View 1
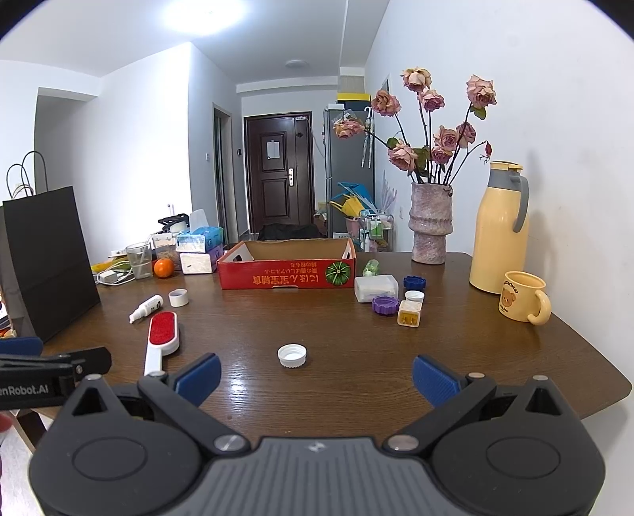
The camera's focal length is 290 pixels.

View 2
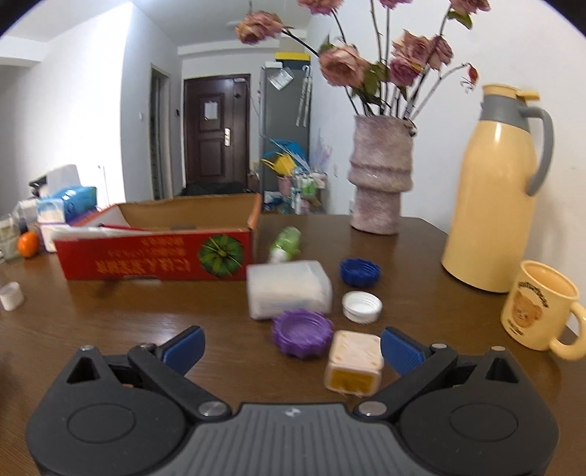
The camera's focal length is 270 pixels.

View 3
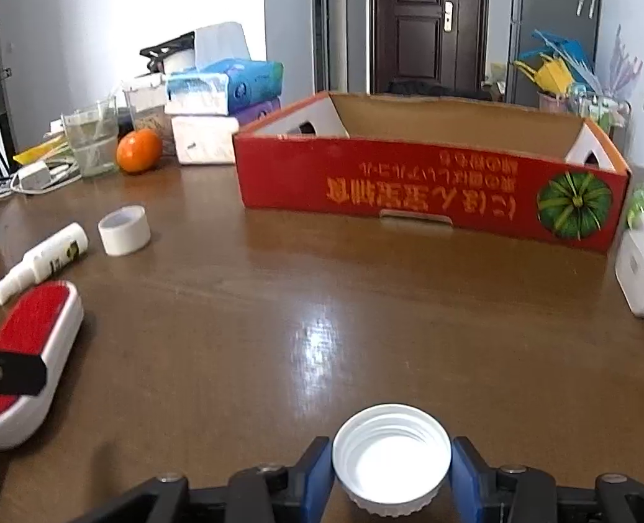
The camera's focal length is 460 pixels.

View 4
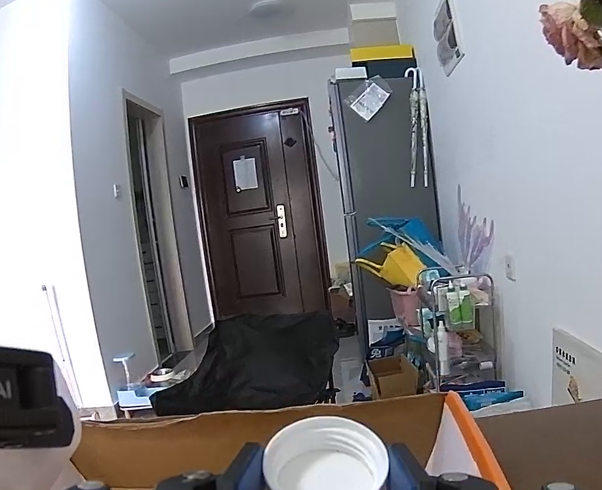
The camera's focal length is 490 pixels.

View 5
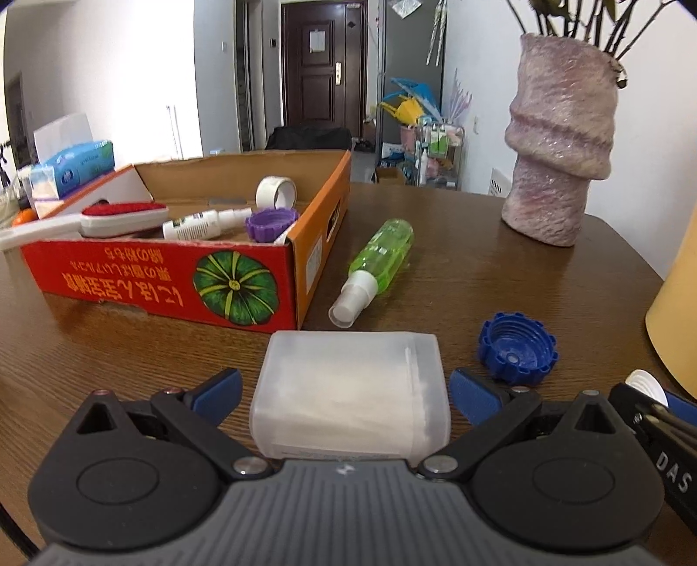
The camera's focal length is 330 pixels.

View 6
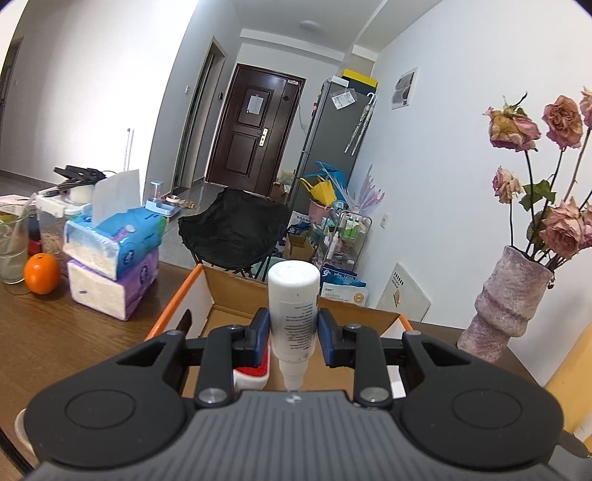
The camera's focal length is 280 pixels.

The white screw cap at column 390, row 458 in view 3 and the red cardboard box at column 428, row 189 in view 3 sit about 25 cm from each other.
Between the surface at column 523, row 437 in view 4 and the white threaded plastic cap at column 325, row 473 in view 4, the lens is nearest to the white threaded plastic cap at column 325, row 473 in view 4.
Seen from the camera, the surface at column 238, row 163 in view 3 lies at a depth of 40 cm.
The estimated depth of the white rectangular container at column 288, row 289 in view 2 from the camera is 27 cm.
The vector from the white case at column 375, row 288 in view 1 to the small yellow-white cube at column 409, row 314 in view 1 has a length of 11 cm.
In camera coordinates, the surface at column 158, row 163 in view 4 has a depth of 393 cm.
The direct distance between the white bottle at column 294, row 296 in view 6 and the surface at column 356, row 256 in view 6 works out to 191 cm.
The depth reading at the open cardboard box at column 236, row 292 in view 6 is 39 cm.
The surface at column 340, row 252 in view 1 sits 86 cm from the camera.
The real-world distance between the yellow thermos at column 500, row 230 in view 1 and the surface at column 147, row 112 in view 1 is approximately 338 cm.
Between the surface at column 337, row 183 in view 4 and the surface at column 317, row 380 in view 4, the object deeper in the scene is the surface at column 337, row 183 in view 4.
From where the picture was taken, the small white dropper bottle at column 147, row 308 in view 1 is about 55 cm away.
